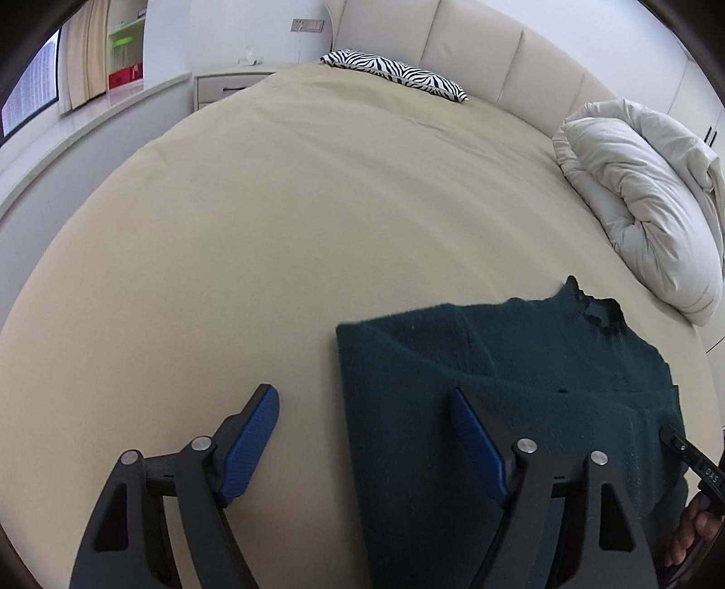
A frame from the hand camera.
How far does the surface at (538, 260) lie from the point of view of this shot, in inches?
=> The surface at (538, 260) sits about 9.4 in away.
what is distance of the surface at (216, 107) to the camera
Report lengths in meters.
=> It's 0.314 m away.
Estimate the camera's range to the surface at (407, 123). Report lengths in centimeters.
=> Around 39.4 cm.
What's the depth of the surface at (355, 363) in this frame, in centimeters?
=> It's roughly 12.9 cm from the lens.
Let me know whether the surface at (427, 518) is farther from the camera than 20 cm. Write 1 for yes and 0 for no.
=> 0
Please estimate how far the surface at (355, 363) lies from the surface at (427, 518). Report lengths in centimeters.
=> It comes to 8.2 cm.
